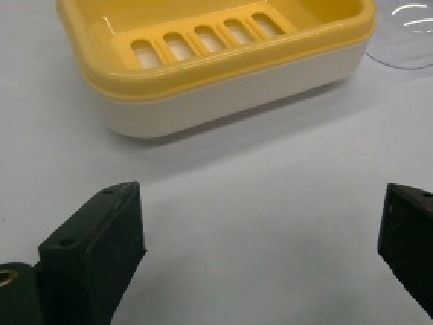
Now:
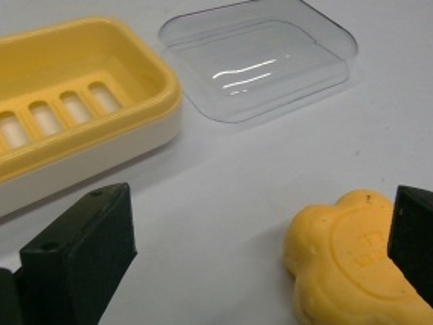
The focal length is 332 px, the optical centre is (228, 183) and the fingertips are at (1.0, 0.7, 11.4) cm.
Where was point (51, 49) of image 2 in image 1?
out of view
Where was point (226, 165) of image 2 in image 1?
[407, 112]
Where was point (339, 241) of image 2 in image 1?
out of view
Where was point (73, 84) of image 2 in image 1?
[237, 13]
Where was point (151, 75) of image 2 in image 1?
[338, 0]
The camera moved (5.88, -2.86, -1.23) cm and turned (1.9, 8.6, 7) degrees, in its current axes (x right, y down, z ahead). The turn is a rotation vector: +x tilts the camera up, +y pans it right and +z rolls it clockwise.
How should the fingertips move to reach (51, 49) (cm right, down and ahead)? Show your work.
In image 1: out of view, so can't triangulate
Depth by eye ≈ 18.9 cm
Right of the camera = (x - centre x) × depth / focal length = (51 - 228) × 18.9 / 332 = -10.1 cm
Down from the camera = (y - centre y) × depth / focal length = (49 - 183) × 18.9 / 332 = -7.6 cm
From the fingertips = (right, down, depth) - fingertips = (-10.1, -7.6, 18.9) - (1.0, 0.7, 11.4) = (-11.1, -8.3, 7.5) cm
Between the fingers? no
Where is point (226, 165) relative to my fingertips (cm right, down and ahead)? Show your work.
In image 1: (407, 112)
Lens distortion: small
Without the rotation = (407, 112) rotated by (-1.9, -8.6, -7) degrees = (338, 111)
Shift in x = 338 - 226 = 112 px
Pixels from centre = 338 - 228 = 110 px
Depth = (focal length × move right - pixels from centre × move ahead) / shift = (332 × 5.88 - 110 × (-1.23)) / 112 = (1952.16 - (-135.3)) / 112 = 2087.46 / 112 = 18.6 cm
Right of the camera = (x - centre x) × depth / focal length = (226 - 228) × 18.6 / 332 = -0.1 cm
Down from the camera = (y - centre y) × depth / focal length = (165 - 183) × 18.6 / 332 = -1.0 cm
From the fingertips = (right, down, depth) - fingertips = (-0.1, -1.0, 18.6) - (1.0, 0.7, 11.4) = (-1.1, -1.7, 7.2) cm
Between the fingers? no
